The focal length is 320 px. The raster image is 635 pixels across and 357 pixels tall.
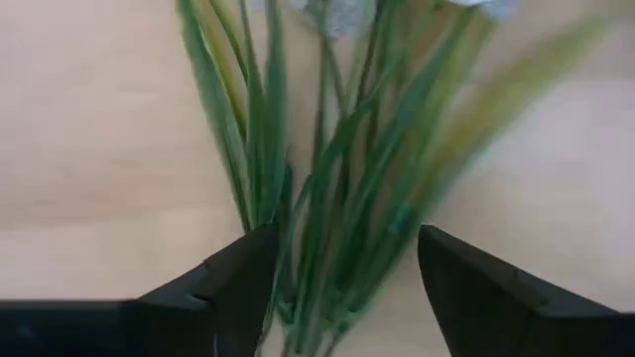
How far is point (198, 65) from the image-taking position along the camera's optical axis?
0.363 ft

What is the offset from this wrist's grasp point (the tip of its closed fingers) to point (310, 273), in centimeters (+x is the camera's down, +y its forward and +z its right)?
(1.4, 0.0, -1.3)

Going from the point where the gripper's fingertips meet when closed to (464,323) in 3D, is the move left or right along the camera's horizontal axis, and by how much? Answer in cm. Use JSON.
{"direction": "right", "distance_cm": 2.5}

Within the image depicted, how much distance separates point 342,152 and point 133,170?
7.6cm

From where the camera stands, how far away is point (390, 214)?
10.7cm

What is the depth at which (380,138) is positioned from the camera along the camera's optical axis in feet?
0.346

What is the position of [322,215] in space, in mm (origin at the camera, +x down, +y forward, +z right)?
(12, 109, 2)

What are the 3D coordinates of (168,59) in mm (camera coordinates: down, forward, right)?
(-43, 112, -53)

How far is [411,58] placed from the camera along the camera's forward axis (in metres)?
0.104

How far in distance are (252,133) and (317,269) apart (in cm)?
5.2

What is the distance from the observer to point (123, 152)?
0.376ft

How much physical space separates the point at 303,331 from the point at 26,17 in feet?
0.499

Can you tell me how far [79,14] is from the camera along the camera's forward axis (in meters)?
0.114

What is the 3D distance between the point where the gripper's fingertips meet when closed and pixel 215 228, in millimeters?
47

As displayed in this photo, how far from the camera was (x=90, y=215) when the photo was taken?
0.383ft

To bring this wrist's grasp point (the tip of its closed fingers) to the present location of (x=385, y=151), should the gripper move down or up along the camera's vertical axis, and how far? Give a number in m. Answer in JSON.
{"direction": "up", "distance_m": 0.028}

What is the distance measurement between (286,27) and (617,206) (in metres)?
0.125

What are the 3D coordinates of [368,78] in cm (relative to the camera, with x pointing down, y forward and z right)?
(-3.4, 10.6, 1.7)

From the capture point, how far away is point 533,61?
10.2 centimetres

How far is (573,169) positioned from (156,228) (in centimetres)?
14.5

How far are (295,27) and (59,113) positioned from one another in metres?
0.093

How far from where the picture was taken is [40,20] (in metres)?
0.115
